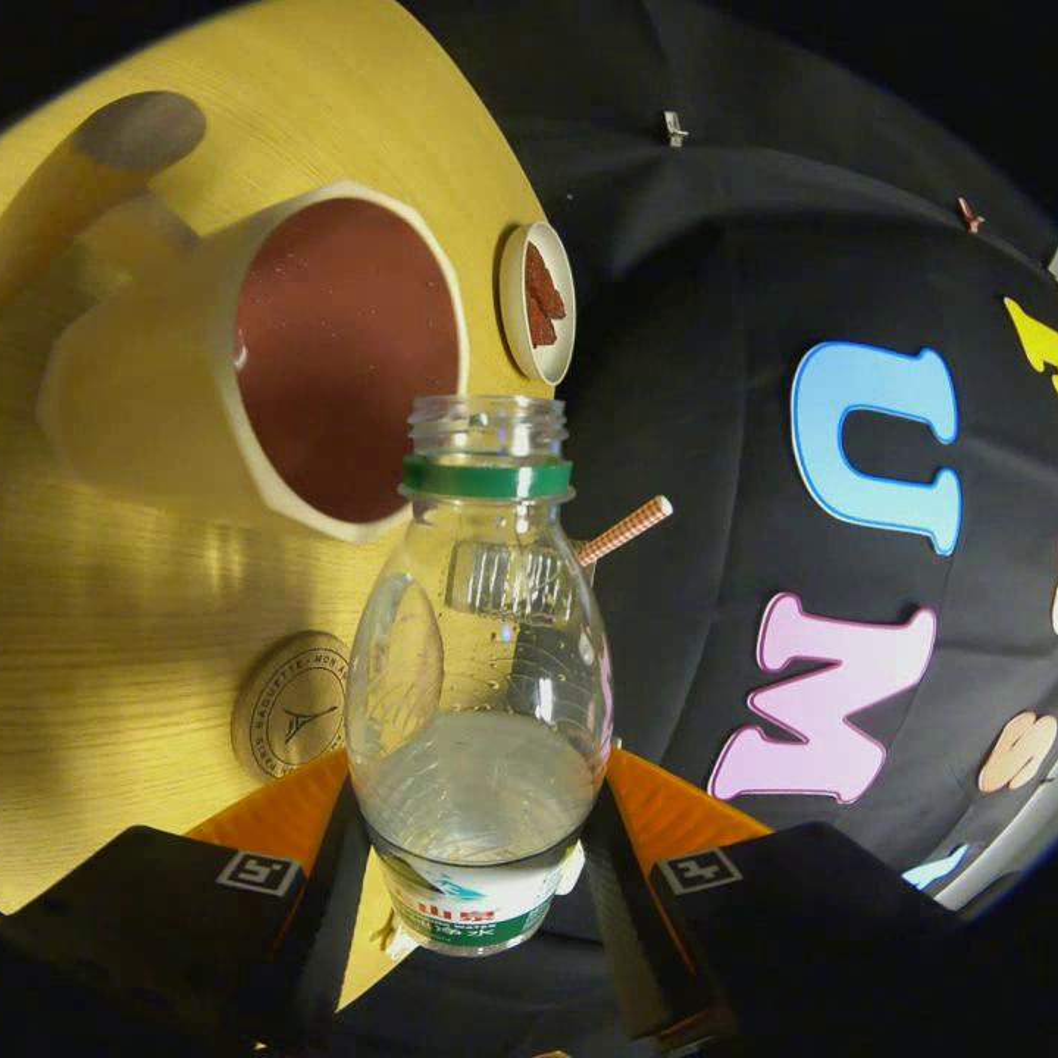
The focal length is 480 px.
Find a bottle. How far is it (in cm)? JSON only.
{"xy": [476, 707], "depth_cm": 8.7}
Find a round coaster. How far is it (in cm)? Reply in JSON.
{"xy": [287, 717], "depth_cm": 22.1}
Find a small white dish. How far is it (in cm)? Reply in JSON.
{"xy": [535, 232], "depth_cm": 39.8}
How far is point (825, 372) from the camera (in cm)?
48.2
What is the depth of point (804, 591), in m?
0.500
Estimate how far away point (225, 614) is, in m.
0.194
